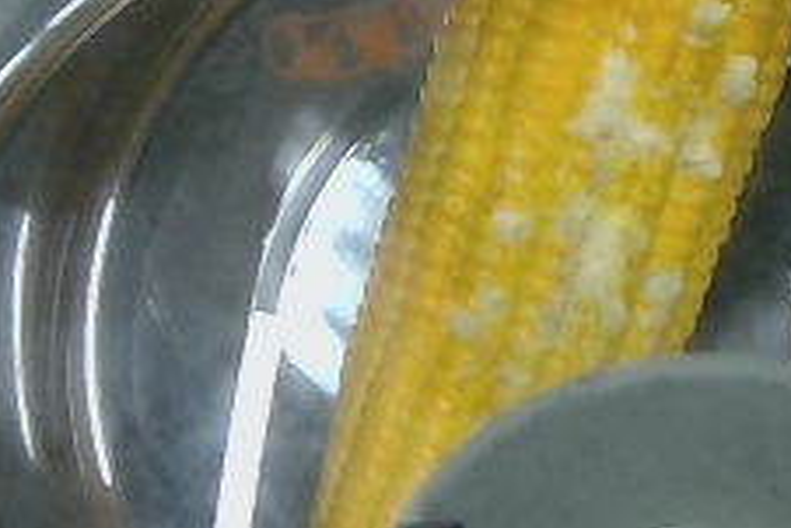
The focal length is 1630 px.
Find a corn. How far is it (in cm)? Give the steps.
Location: (617, 40)
Endpoints: (384, 234), (685, 338)
Span in pixels = √((685 - 384)² + (338 - 234)²) = 318 px
Actual span ≈ 4.9 cm
Distance = focal length × actual span / span in pixels = 1630 × 4.9 / 318 = 25.1 cm
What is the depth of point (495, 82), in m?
0.24
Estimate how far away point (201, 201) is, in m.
0.27
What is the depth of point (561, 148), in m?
0.23
